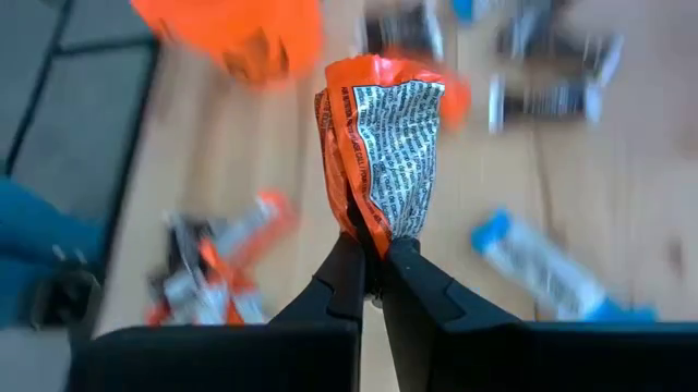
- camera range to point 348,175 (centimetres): 10
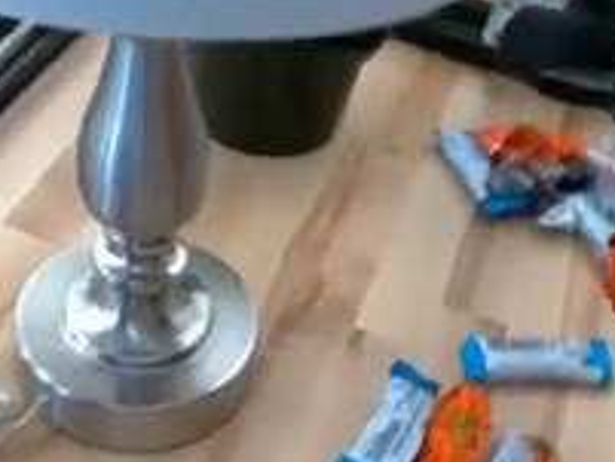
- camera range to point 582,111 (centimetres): 80
